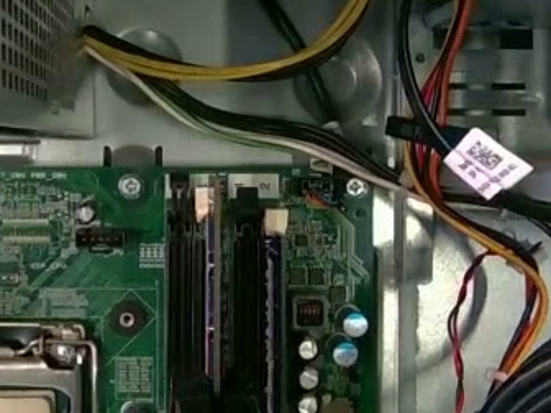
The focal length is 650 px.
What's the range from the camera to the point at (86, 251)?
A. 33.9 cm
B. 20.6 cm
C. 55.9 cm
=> B
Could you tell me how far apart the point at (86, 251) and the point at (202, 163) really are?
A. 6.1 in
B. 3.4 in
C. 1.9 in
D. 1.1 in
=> C
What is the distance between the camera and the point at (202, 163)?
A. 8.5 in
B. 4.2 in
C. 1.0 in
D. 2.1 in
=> A
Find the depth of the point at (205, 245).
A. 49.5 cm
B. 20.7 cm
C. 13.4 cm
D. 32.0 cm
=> B
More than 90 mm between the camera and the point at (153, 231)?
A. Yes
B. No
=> A
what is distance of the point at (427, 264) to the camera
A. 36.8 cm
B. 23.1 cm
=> B
